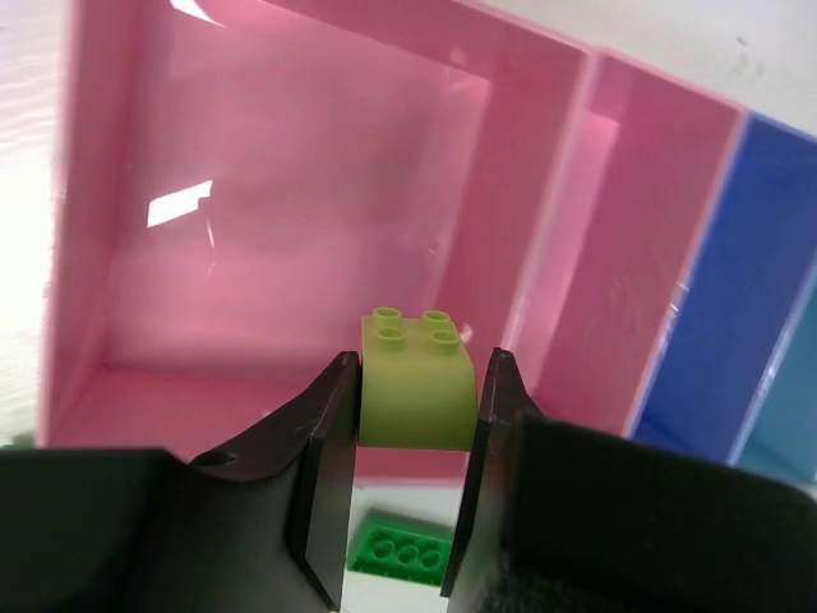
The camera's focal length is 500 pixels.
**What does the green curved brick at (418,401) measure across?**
29 mm

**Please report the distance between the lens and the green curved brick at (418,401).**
131 mm

